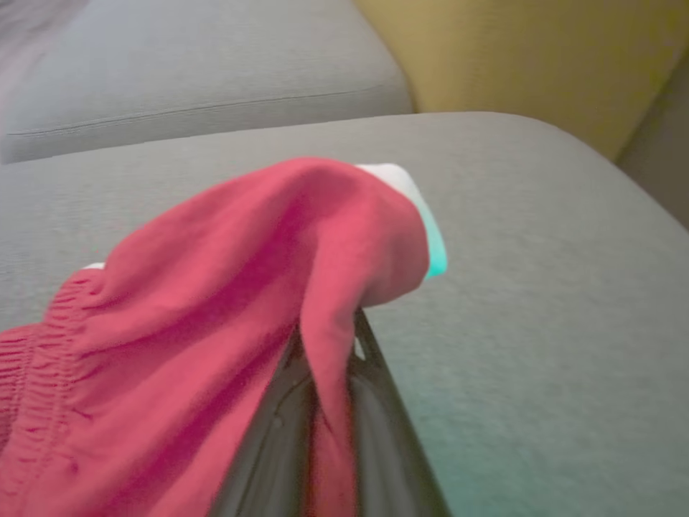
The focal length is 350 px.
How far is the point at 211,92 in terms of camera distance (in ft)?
1.450

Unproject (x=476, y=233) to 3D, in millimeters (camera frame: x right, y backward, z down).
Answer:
(86, -235, -16)

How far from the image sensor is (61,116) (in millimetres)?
420

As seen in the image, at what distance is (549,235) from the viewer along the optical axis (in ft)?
0.782

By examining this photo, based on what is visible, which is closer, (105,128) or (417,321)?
(417,321)

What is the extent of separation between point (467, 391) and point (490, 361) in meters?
0.021

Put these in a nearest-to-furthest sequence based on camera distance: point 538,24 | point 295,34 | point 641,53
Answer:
point 538,24, point 641,53, point 295,34

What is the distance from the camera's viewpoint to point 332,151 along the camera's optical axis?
30.1 centimetres

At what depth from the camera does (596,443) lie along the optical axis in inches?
5.92

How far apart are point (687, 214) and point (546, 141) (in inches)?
12.10

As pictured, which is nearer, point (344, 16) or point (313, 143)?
point (313, 143)

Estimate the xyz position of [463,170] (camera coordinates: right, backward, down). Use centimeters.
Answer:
(9.3, -28.6, -6.8)

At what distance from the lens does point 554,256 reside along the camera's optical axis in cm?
22.5

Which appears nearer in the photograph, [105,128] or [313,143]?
[313,143]

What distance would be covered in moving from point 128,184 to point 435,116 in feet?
0.950

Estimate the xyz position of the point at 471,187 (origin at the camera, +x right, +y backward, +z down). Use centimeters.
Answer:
(9.4, -27.1, -5.2)

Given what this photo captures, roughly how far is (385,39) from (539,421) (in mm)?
609

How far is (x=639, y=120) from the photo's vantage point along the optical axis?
0.524m

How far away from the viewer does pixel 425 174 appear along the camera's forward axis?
28.0cm

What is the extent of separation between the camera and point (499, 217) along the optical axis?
0.812 feet

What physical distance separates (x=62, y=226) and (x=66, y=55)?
0.453 meters

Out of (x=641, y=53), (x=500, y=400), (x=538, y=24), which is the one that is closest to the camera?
(x=500, y=400)

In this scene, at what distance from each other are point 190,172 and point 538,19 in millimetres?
386
